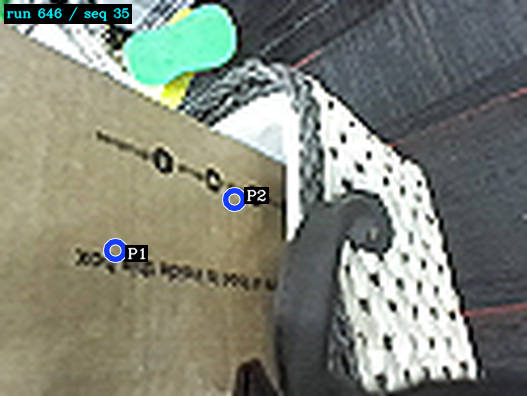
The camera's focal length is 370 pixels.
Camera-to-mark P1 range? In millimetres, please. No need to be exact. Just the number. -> 163
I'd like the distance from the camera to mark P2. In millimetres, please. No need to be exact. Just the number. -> 221
